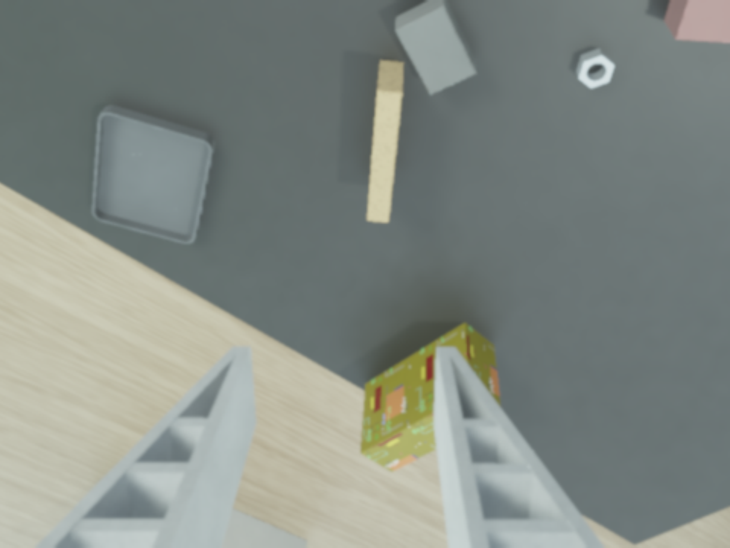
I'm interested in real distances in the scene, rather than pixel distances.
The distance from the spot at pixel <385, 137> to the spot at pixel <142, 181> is 7.8 inches.
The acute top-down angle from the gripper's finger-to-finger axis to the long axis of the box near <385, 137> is 86°.
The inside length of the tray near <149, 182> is 3.8 inches.
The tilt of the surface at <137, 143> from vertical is 90°.
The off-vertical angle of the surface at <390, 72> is 0°.
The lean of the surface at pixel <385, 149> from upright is 90°.
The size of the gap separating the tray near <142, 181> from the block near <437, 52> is 6.1 inches.
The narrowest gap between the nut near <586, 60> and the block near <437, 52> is 2.6 inches.
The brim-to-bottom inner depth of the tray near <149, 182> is 0.3 inches.
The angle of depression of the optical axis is 47°.
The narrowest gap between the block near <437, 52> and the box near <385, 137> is 0.4 inches.
